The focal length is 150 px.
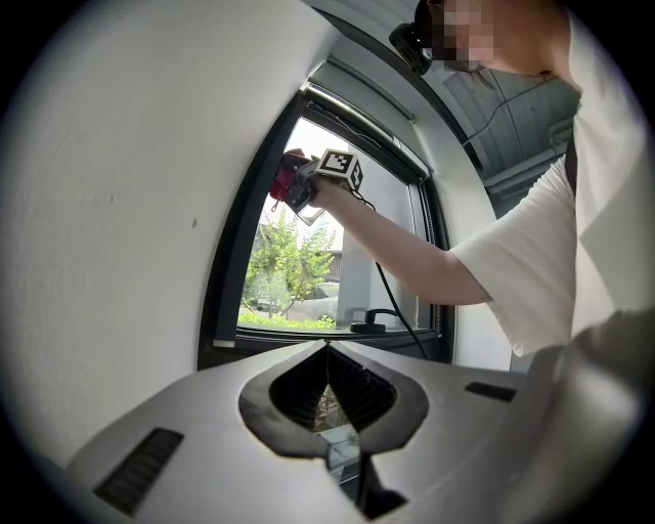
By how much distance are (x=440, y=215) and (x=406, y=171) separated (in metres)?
0.273

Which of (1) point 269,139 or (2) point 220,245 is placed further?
(1) point 269,139

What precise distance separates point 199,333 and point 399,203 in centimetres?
91.1

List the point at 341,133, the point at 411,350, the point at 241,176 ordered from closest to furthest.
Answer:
1. the point at 241,176
2. the point at 411,350
3. the point at 341,133

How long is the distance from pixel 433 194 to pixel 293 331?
86.1 centimetres

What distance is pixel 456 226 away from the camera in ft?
1.832

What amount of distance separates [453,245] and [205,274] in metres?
0.822

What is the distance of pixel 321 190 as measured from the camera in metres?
0.285

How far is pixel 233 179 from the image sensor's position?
0.181 m

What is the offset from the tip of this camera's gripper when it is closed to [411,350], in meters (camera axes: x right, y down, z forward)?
(0.261, 0.215, 0.296)

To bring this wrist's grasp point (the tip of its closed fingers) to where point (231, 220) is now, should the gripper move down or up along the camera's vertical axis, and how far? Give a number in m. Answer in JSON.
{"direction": "up", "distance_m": 0.124}

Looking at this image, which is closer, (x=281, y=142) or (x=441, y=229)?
(x=281, y=142)

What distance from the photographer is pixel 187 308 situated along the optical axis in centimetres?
12.5

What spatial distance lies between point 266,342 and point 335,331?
0.176 meters

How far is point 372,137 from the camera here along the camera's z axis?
0.522m

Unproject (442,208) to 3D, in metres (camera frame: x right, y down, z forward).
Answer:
(0.574, -0.275, 0.624)

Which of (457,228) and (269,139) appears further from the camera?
(457,228)

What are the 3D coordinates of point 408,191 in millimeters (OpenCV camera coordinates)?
(460, -399, 743)

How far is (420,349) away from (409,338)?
9.9cm

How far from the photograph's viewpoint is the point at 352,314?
44.8 cm

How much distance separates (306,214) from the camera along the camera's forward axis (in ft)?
1.032

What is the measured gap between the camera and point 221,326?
0.192 m

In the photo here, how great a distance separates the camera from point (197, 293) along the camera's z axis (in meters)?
0.142

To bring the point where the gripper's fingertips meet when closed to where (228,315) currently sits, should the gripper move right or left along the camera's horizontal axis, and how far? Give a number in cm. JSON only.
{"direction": "left", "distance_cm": 15.0}

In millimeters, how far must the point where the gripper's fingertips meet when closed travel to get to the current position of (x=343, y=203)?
232

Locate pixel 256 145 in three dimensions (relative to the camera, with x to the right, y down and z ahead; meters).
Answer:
(-0.120, -0.208, 0.218)

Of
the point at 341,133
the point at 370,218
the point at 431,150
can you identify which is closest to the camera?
the point at 370,218
